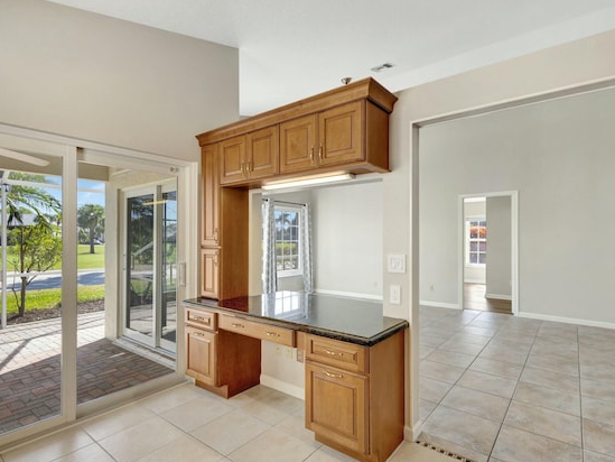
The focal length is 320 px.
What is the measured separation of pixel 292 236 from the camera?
7.96 meters

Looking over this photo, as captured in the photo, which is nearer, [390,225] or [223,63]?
[390,225]

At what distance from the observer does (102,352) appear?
305 cm

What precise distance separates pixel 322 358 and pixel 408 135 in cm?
169

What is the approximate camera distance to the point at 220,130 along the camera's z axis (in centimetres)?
311

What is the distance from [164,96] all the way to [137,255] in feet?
5.18

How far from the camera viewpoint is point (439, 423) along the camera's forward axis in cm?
251

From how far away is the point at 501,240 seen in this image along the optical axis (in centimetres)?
768

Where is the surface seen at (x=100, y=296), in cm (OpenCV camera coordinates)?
(-182, 58, 293)

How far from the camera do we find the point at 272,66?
4.06 meters

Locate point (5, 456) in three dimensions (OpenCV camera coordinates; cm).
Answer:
(-202, 151, 225)

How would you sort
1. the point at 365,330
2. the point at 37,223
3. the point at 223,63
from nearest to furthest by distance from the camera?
1. the point at 365,330
2. the point at 37,223
3. the point at 223,63

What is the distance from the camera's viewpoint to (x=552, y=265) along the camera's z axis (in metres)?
5.32

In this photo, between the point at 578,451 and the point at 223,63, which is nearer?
the point at 578,451

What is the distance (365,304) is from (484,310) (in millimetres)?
4577

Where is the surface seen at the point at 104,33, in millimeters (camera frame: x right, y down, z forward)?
(-1666, -1630, 2758)

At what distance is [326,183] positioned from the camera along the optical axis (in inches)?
110

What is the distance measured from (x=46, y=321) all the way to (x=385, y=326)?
257 centimetres

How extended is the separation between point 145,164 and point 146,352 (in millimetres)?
1893

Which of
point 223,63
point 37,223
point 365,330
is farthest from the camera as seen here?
point 223,63

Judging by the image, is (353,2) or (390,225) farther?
(353,2)

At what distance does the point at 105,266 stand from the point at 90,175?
2.64 ft

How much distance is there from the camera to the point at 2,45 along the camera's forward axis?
230 centimetres
